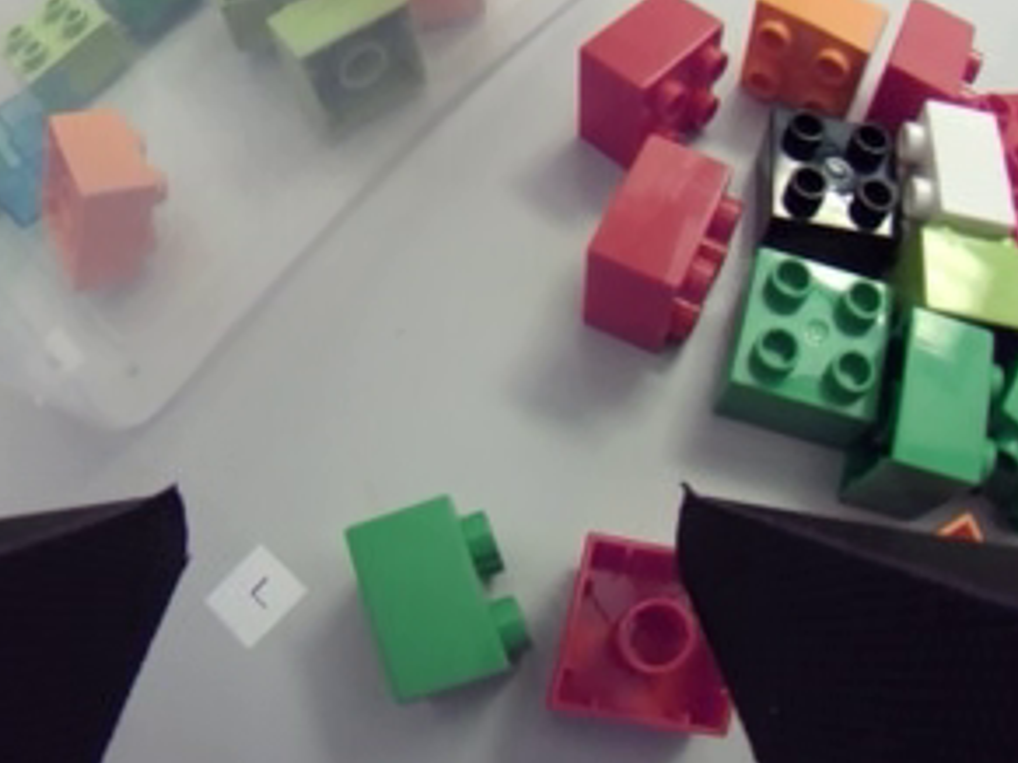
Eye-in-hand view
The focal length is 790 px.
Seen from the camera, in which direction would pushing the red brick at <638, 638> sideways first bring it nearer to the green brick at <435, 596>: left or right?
Left

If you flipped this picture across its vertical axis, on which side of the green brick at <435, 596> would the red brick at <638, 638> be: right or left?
Left

